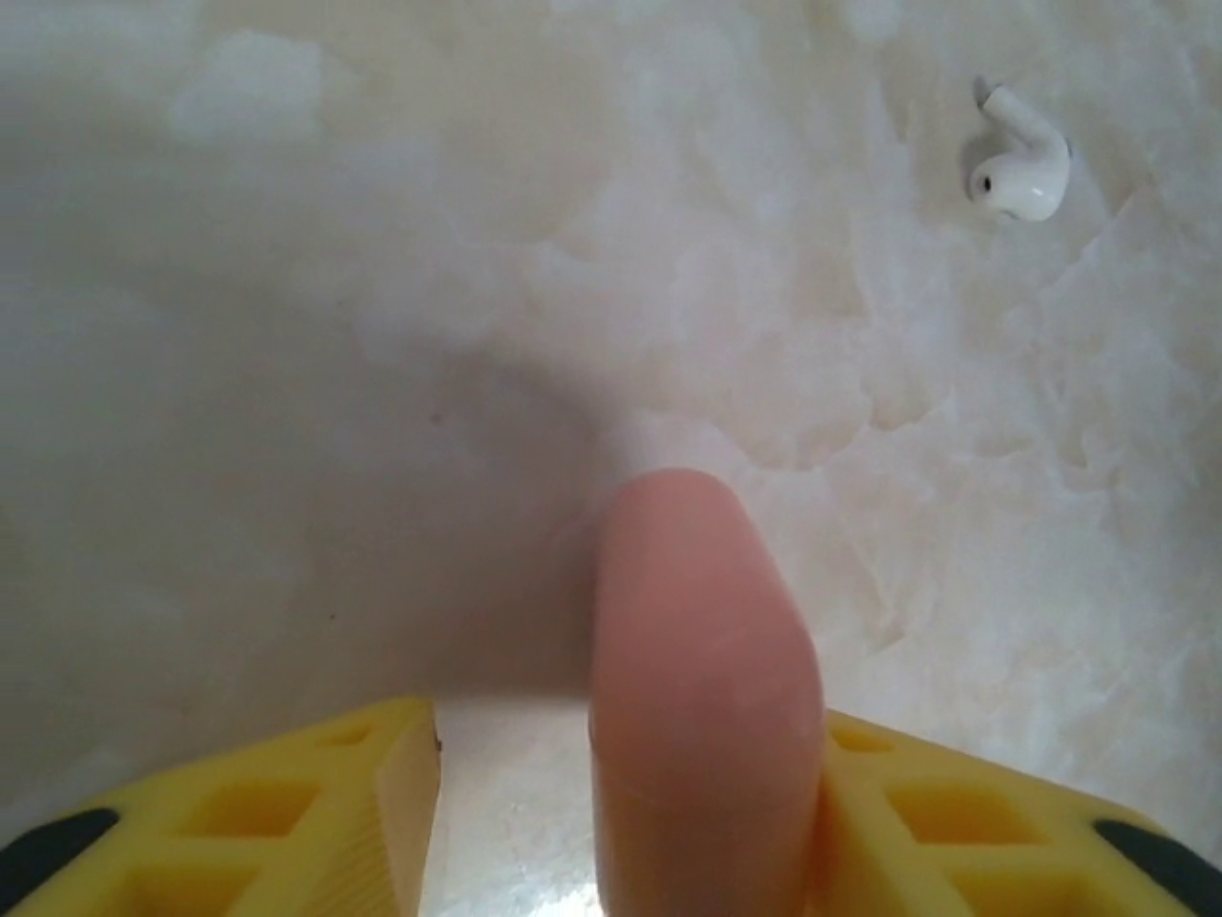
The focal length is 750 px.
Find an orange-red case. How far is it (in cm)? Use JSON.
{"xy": [703, 707], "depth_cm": 6.3}
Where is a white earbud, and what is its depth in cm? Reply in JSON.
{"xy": [1012, 169], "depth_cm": 17.1}
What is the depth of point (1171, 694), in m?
0.220
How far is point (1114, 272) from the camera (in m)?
0.212
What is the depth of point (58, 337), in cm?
8.3
